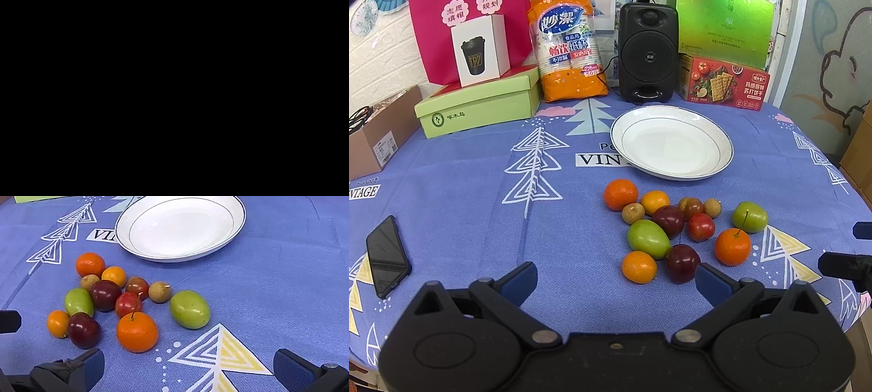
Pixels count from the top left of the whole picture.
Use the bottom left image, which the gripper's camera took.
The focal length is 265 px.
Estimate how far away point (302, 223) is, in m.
0.391
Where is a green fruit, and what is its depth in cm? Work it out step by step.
Pixel: (190, 309)
Opposite edges: (175, 293), (204, 326)
Size in the image = √((204 − 175)² + (326 − 293)²) = 44 px
Physical size ≈ 4.4 cm
Depth = focal length × physical size / size in the image = 265 × 4.4 / 44 = 26.5 cm
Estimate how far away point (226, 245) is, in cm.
37.1
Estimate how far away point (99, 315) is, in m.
0.299
